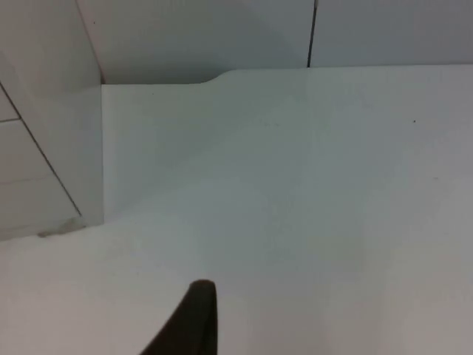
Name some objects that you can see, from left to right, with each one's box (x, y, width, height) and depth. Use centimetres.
white cabinet: [0, 0, 103, 226], 40.7 cm
white cabinet: [77, 0, 236, 84], 61.2 cm
white cabinet: [311, 0, 162, 67], 60.7 cm

